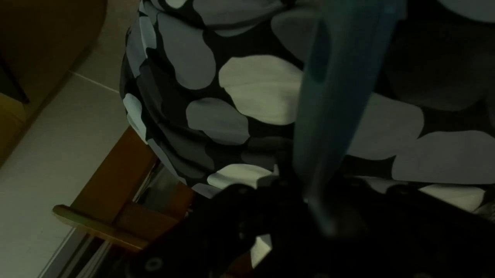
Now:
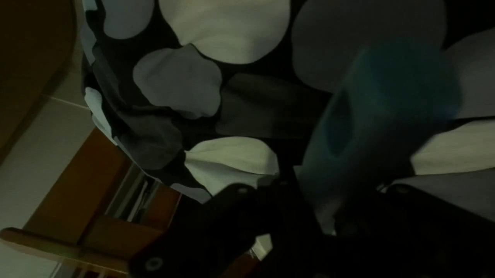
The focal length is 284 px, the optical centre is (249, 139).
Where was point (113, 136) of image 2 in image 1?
[148, 139]
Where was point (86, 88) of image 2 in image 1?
[127, 94]
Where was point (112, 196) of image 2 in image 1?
[140, 187]
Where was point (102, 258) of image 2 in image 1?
[131, 238]
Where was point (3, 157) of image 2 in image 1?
[27, 126]
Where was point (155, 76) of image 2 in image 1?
[198, 112]
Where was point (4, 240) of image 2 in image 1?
[57, 214]
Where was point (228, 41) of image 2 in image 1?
[258, 104]
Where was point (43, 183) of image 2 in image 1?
[61, 154]
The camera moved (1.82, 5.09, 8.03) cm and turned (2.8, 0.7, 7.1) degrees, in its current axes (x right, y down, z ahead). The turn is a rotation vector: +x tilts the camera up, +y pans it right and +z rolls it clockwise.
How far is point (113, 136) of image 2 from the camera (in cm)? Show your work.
Match in image 1: (148, 139)
Lens distortion: small
Corrected for the turn = (148, 139) rotated by (-2.8, -0.7, -7.1) degrees = (145, 166)
Parallax in x = 145 - 113 = 32 px
Pixels from centre = 145 - 249 = -104 px
Depth = (focal length * move right - pixels from centre * move ahead) / parallax = (284 * 1.82 - (-104) * 8.03) / 32 = (516.88 - (-835.12)) / 32 = 1352 / 32 = 42.2 cm
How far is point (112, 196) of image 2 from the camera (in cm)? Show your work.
Match in image 1: (140, 187)
Lens distortion: small
Corrected for the turn = (140, 187) rotated by (-2.8, -0.7, -7.1) degrees = (143, 215)
Parallax in x = 143 - 112 = 31 px
Pixels from centre = 143 - 249 = -106 px
Depth = (focal length * move right - pixels from centre * move ahead) / parallax = (284 * 1.82 - (-106) * 8.03) / 31 = (516.88 - (-851.18)) / 31 = 1368.06 / 31 = 44.1 cm
